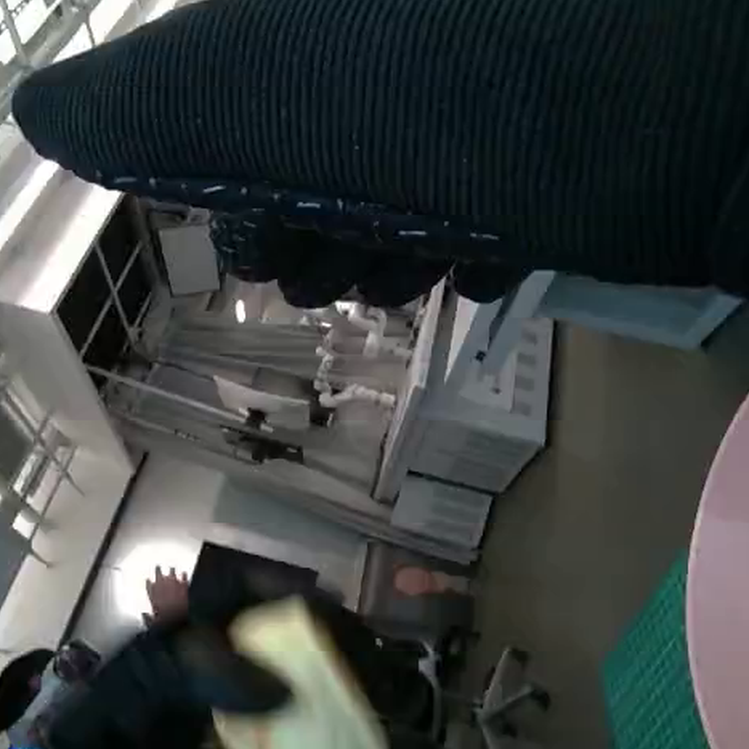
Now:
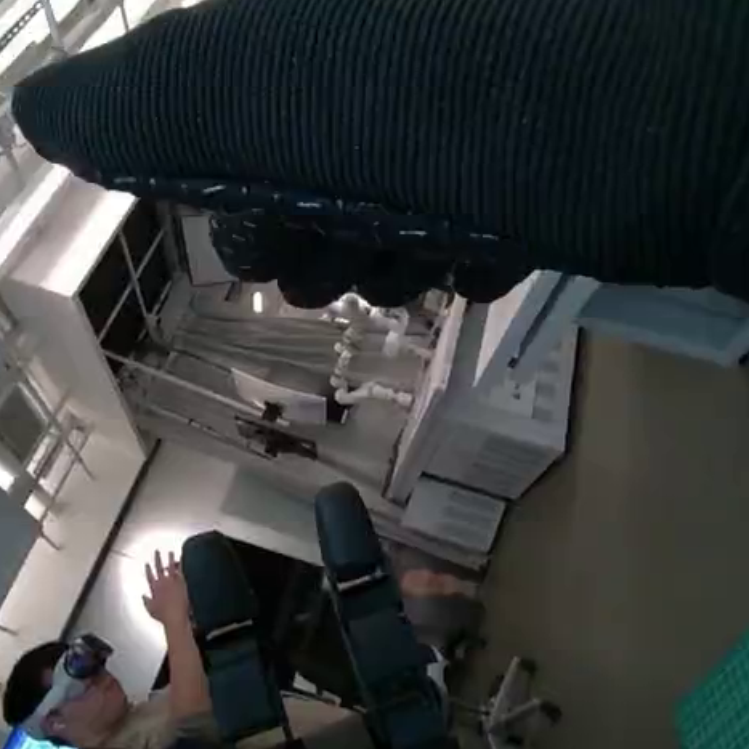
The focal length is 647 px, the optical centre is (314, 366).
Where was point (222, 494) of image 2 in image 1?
[212, 504]
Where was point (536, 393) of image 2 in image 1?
[515, 387]
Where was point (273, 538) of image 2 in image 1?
[264, 543]
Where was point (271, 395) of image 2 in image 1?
[255, 402]
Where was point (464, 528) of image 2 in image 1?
[452, 524]
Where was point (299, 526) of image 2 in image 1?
[290, 531]
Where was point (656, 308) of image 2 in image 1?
[619, 297]
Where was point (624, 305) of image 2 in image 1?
[588, 296]
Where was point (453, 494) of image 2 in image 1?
[439, 491]
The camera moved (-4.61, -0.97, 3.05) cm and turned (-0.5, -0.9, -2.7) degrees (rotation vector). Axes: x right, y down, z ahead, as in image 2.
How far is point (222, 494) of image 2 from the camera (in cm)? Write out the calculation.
In image 1: (212, 504)
Lens distortion: small
Without the rotation = (212, 504) rotated by (0.5, 0.9, 2.7) degrees = (216, 493)
Parallax in x = 216 − 222 = -6 px, too small to triangulate
Depth ≈ 463.3 cm
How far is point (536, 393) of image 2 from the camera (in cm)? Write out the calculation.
In image 1: (515, 387)
Lens distortion: small
Without the rotation = (515, 387) rotated by (0.5, 0.9, 2.7) degrees = (525, 391)
Parallax in x = 525 − 536 = -11 px
Pixels from centre = 525 − 314 = 211 px
Depth = (focal length × move right − pixels from centre × move ahead) ÷ parallax = (647 × (-4.61) − 211 × 3.05) ÷ (-11) = (-2982.67 − 643.55) ÷ (-11) = -3626.22 ÷ (-11) = 329.7 cm
